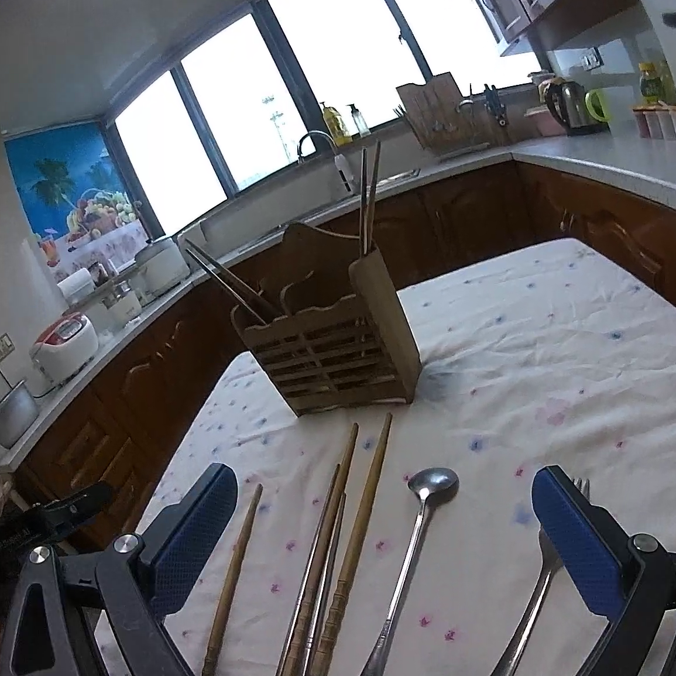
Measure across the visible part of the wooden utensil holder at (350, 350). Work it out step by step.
Physical size ≈ 18.8 cm
Edges: (285, 233), (352, 406)
Size in pixels = √((352 - 285)² + (406 - 233)²) = 186 px
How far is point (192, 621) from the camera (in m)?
0.205
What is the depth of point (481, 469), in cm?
24.3
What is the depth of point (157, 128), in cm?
164.2
